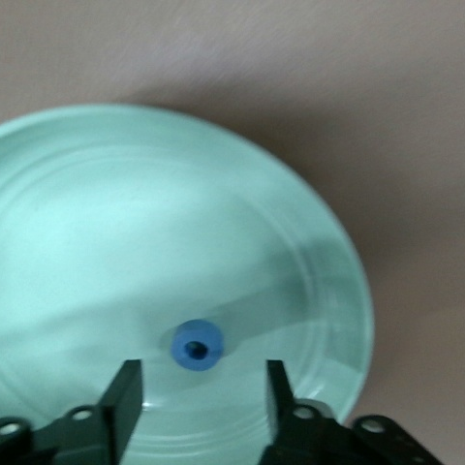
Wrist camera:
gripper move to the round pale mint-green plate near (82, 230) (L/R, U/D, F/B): Left 5.2cm, up 6.5cm and forward 0.4cm.
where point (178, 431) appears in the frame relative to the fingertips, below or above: Below.
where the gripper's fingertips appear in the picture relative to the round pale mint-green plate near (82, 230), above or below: Below.
